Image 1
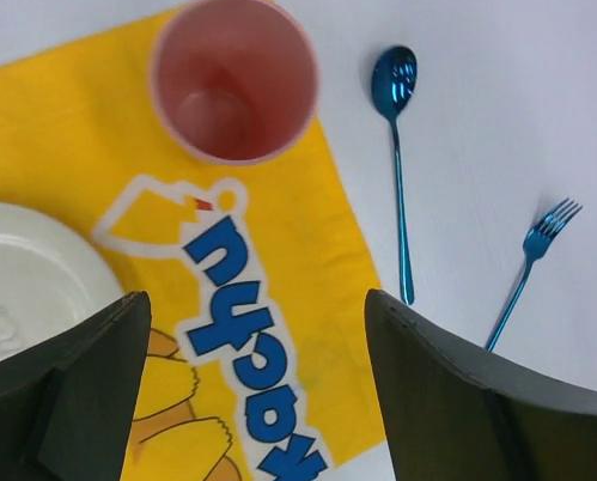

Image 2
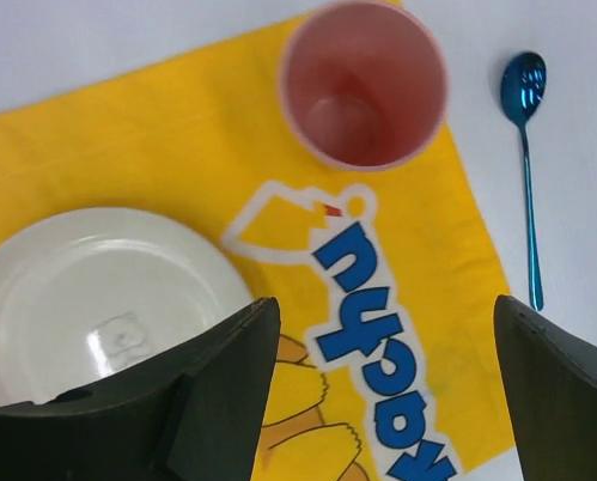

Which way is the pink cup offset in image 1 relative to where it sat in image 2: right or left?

left

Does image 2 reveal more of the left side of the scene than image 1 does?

yes

